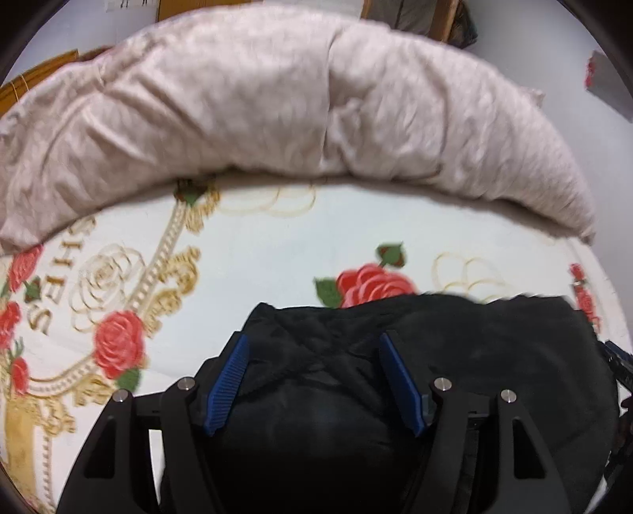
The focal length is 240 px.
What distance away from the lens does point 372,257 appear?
0.809 feet

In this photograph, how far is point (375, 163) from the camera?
30.0 centimetres

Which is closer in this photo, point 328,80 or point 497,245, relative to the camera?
point 328,80

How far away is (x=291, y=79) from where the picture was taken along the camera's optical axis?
8.23 inches

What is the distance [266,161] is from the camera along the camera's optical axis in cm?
27.6

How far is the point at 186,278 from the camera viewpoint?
20.3 cm

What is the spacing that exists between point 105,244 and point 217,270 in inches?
6.26

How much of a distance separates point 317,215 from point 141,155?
0.230m

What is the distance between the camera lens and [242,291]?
204 mm

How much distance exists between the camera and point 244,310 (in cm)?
19.4

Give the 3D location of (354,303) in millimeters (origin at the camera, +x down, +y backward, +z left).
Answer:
(28, -212, -37)

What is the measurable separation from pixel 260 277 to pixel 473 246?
287 mm

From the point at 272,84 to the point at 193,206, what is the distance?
0.556 ft

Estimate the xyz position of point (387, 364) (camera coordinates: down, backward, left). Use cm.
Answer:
(4.2, -10.0, -3.4)

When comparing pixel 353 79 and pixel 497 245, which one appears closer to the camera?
pixel 353 79

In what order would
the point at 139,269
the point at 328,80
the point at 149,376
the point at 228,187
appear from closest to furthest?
the point at 149,376 → the point at 139,269 → the point at 328,80 → the point at 228,187

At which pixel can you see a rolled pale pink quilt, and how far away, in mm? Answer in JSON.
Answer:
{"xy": [276, 103], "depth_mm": 221}

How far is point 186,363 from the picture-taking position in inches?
6.30

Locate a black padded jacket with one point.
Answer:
(454, 356)
